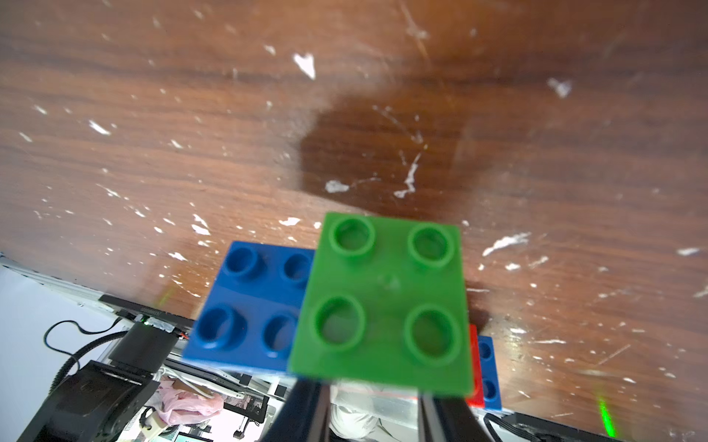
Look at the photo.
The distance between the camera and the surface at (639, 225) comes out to 0.068 m.
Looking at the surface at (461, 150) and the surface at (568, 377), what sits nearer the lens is the surface at (461, 150).
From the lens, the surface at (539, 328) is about 0.122 m away.
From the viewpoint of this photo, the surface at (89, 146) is 0.098 m away.
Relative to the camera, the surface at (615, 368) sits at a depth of 0.134 m.
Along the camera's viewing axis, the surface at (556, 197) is 0.068 m out.
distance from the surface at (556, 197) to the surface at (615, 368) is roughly 0.133 m
